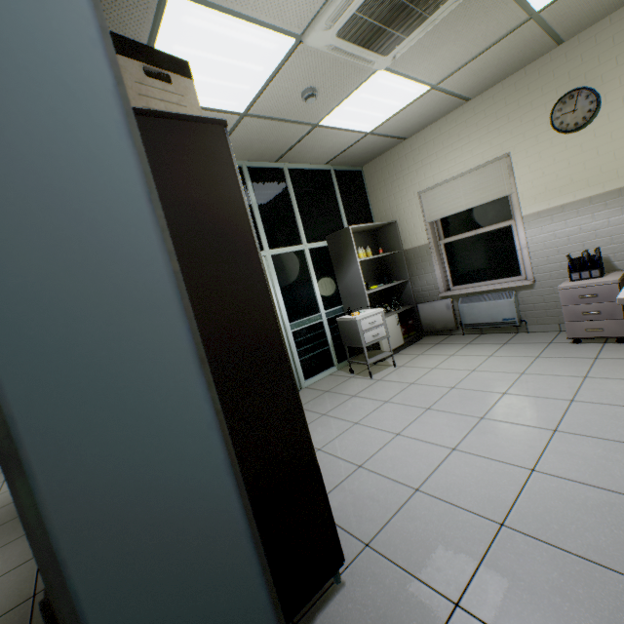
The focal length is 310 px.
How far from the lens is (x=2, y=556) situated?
245cm

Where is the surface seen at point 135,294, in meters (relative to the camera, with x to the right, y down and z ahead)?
(-0.23, -0.02, 0.40)

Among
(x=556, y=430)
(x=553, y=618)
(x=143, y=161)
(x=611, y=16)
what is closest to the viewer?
(x=143, y=161)

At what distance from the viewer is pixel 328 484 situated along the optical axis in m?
2.29

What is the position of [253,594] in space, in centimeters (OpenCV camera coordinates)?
(-9, 41, 46)

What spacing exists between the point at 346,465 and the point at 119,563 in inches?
91.9

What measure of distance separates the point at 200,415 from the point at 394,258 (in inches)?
216

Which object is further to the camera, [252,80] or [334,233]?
[334,233]

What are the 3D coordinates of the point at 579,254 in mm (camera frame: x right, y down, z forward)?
(3262, -695, 3803)

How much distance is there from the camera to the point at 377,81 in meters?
3.23

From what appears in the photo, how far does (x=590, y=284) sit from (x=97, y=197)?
4410 millimetres

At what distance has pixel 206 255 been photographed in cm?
124

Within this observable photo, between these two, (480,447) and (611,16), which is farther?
(611,16)

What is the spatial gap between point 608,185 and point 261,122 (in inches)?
154

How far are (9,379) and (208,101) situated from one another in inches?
130

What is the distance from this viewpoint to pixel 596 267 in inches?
137

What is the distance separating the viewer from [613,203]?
347 centimetres

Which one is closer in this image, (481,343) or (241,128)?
(241,128)

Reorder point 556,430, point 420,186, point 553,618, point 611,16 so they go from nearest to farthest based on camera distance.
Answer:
point 553,618
point 556,430
point 611,16
point 420,186

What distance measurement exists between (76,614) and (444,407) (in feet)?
10.0

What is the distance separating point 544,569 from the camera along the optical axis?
1.35m

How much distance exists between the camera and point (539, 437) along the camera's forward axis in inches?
86.4

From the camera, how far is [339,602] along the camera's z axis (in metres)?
1.44
